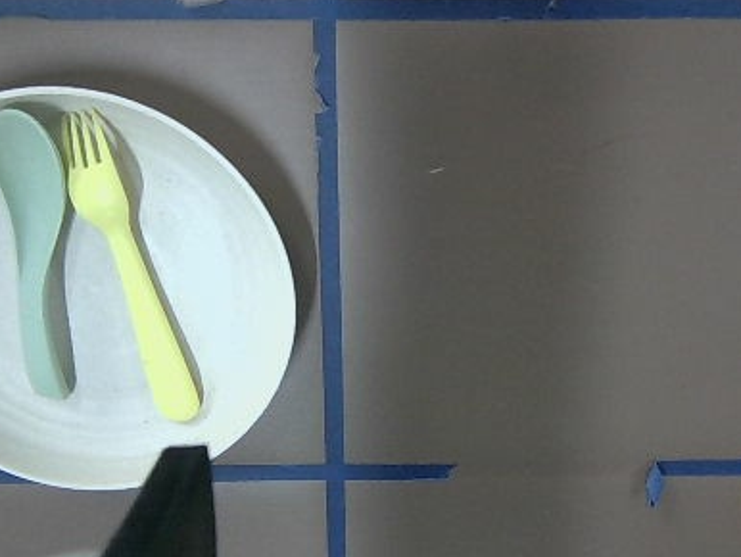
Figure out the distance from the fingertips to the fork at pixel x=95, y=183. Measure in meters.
0.289 m away.
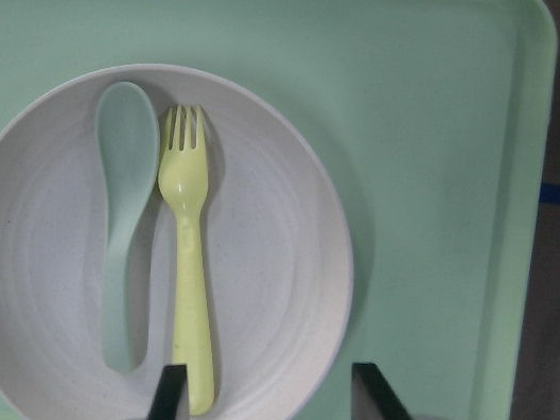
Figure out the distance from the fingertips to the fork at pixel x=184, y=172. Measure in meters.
0.123 m away.
